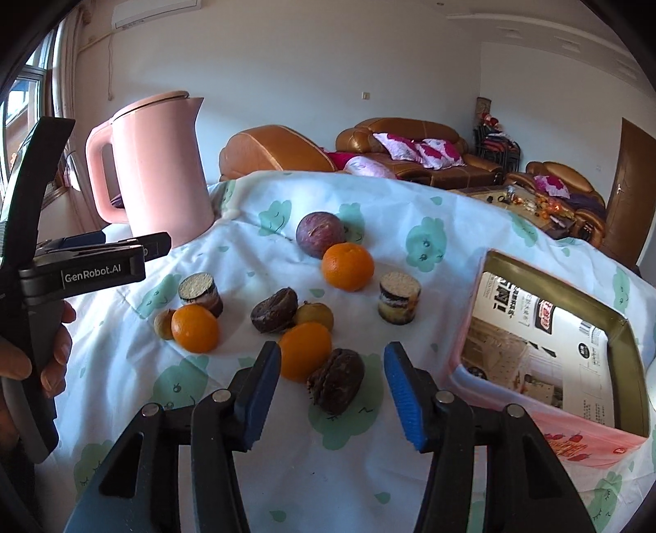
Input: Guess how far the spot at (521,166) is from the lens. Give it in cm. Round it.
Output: 286
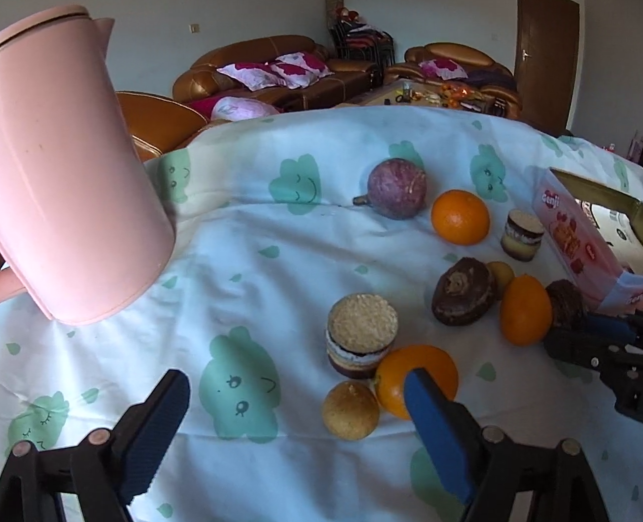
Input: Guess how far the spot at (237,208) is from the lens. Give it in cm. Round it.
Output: 25
